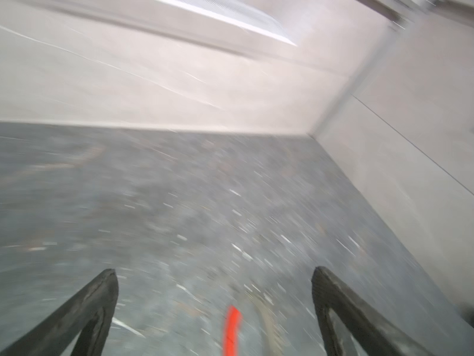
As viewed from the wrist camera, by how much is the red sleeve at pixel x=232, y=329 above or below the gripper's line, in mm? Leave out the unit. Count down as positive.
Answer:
260
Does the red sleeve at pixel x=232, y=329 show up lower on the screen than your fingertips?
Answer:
yes
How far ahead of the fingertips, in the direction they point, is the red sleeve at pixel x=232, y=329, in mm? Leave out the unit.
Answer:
110
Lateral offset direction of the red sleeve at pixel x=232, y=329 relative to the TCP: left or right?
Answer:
right
